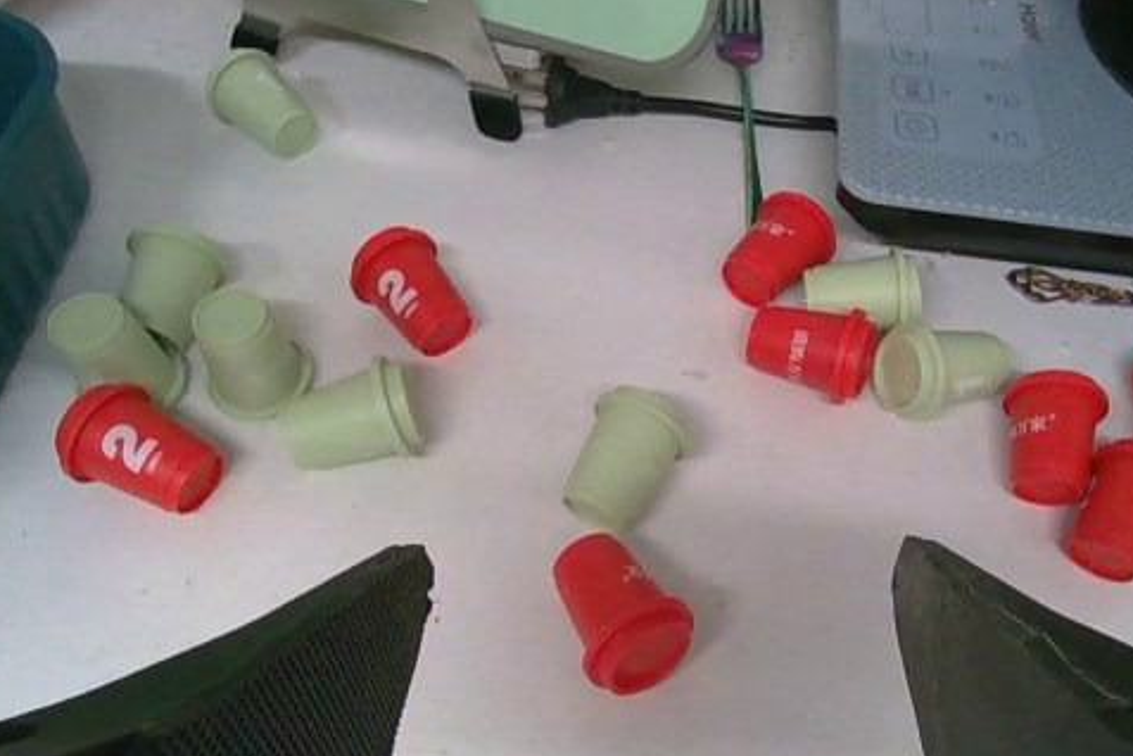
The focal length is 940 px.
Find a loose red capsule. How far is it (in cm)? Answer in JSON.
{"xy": [621, 614], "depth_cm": 27.1}
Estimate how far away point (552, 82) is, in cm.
42.5
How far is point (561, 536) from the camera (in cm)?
32.0
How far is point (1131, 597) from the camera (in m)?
0.32
